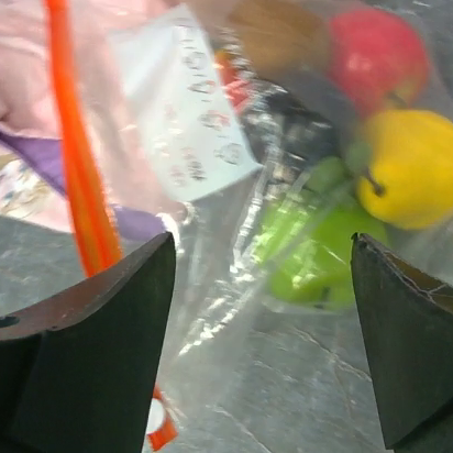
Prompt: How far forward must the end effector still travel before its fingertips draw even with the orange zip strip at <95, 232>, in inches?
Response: About 0.9 in.

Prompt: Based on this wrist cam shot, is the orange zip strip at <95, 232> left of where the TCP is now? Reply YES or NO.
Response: YES

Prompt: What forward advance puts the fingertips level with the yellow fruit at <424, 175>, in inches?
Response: 2.5 in ahead.

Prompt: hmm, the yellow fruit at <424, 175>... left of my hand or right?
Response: Right, as far as I can tell.

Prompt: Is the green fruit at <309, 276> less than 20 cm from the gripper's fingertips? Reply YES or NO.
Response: YES

